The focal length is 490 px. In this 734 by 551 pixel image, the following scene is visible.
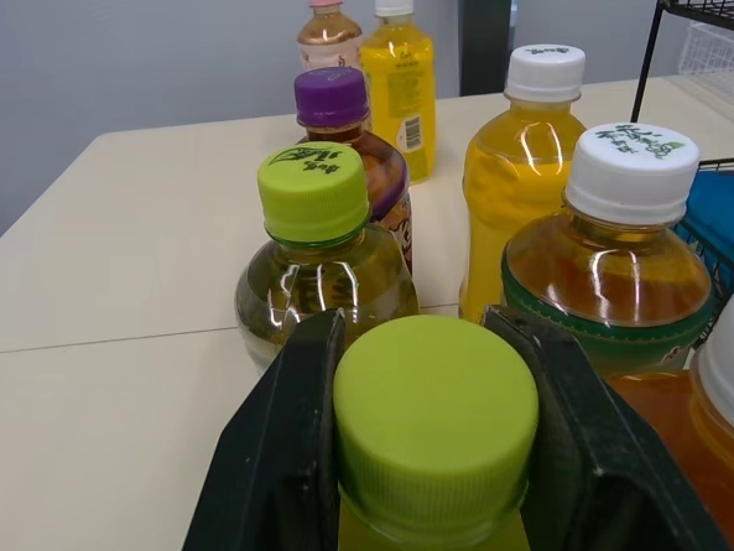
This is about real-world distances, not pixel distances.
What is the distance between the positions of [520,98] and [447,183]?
0.243m

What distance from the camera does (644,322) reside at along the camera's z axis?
0.408 ft

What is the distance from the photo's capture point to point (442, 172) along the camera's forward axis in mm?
456

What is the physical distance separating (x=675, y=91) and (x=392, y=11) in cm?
40.3

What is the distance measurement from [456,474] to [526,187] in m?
0.158

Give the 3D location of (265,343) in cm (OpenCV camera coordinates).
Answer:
(-3.0, 2.0, 14.3)

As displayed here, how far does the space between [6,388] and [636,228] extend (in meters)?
0.337

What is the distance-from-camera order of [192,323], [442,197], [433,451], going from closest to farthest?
[433,451] → [192,323] → [442,197]

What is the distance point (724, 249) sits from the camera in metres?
0.241

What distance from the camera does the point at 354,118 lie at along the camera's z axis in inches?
7.71

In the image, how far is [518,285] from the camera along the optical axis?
0.144 meters

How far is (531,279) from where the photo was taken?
14.1 centimetres

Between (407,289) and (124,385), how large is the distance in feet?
0.677

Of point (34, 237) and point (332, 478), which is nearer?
point (332, 478)

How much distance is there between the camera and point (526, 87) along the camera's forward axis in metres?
0.191

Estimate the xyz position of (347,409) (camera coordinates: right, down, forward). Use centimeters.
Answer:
(-0.3, 1.9, 7.0)

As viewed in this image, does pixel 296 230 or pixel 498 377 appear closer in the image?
pixel 498 377

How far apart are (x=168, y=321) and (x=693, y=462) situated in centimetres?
30.5

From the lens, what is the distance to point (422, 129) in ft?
1.339

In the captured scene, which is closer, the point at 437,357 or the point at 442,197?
the point at 437,357

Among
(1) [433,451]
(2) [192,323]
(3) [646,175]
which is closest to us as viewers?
(1) [433,451]

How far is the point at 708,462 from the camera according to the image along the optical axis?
0.272 ft

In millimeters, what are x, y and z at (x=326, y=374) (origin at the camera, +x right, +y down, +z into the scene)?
(-6, 14, 70)
